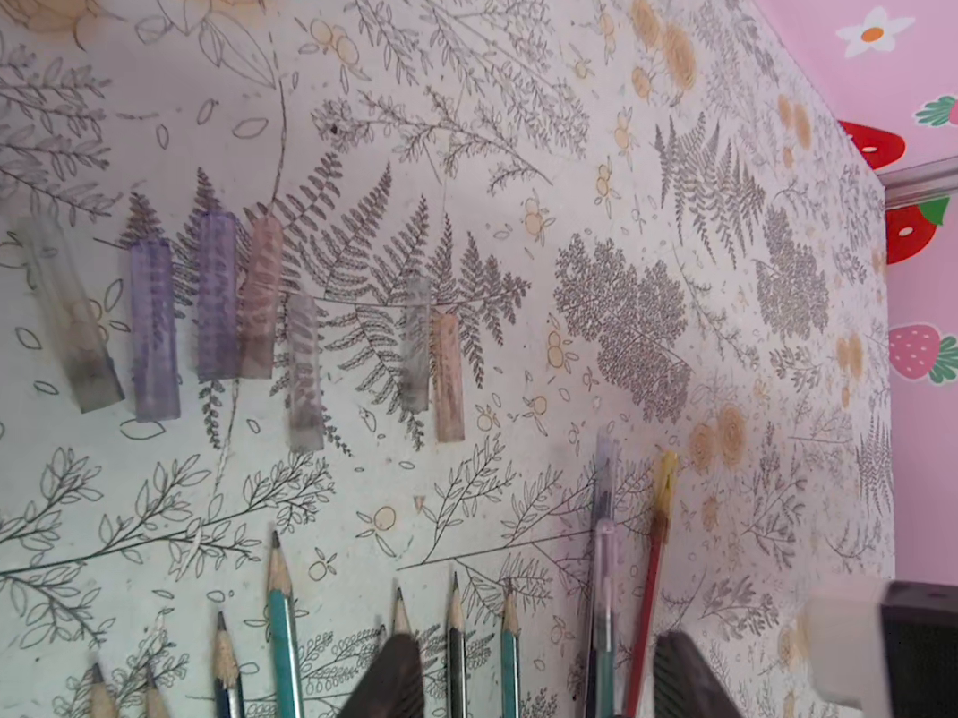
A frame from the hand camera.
In the wrist camera view, aligning the jaws with the black pencil @ (x=229, y=689) takes a move of 3.5 inches to the left and 3.0 inches down.
The black pencil @ (x=229, y=689) lies ahead of the gripper tips, along the gripper axis, by 1.7 inches.
